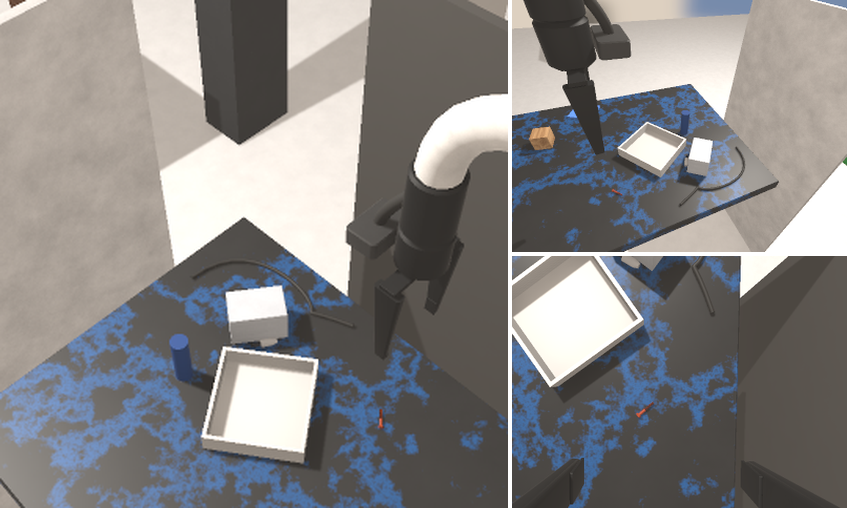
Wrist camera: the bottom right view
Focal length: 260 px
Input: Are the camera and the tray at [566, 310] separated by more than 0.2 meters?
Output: yes
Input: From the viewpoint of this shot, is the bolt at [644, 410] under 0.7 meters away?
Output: yes
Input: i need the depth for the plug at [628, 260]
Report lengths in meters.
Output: about 0.322 meters
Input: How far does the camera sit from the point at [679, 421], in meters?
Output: about 0.343 meters
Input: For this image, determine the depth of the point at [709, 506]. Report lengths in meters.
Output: about 0.350 meters
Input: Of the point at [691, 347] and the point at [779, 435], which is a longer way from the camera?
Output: the point at [779, 435]
